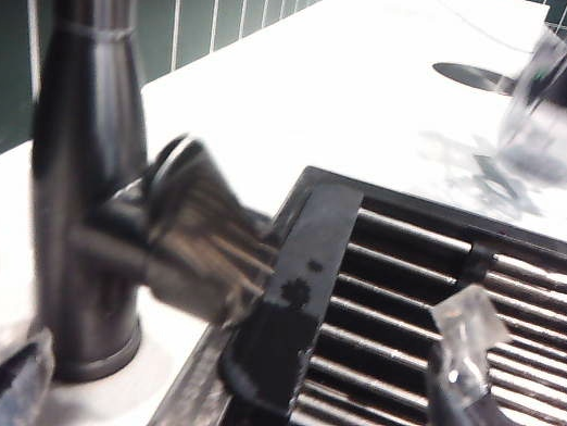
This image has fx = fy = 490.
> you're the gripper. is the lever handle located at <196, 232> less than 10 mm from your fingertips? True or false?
False
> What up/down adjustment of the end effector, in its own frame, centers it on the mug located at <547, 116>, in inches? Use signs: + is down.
2.6
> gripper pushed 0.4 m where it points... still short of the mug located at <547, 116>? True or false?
False
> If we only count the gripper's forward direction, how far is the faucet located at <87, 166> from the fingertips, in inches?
3.1
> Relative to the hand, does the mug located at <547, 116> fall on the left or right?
right
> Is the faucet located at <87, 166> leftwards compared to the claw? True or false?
True
